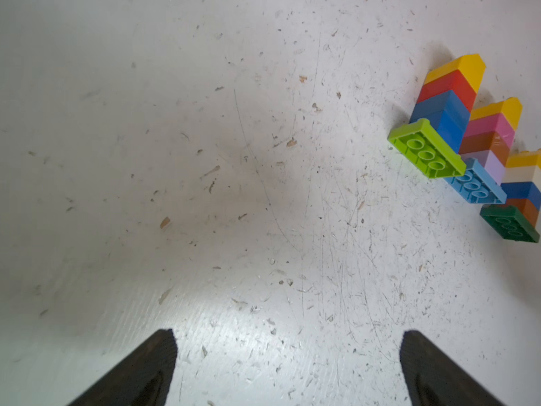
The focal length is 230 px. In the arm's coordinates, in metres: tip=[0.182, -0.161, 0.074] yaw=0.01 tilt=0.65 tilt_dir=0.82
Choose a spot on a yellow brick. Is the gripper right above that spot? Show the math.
Yellow brick: pixel (510, 107)
Going straight down, the gripper lands at: (242, 291)
Gap right in the picture ≈ 0.251 m
Gap up in the picture ≈ 0.141 m
Picture right, in the arm's axes = (cos(yaw), sin(yaw)) = (cos(0.01), sin(0.01)) = (1.000, 0.010)
Picture up, in the arm's axes = (-sin(yaw), cos(yaw)) = (-0.010, 1.000)
Move = gap right * picture right + gap up * picture up = 0.251 * (1.000, 0.010) + 0.141 * (-0.010, 1.000) = (0.250, 0.144) m
New position = tip + move = (0.182, -0.161) + (0.250, 0.144) = (0.432, -0.017) m
Length of the move = sqrt(0.250^2 + 0.144^2) = 0.289 m
Lined up (within 0.02 m)? 0.289 >= 0.02, so no
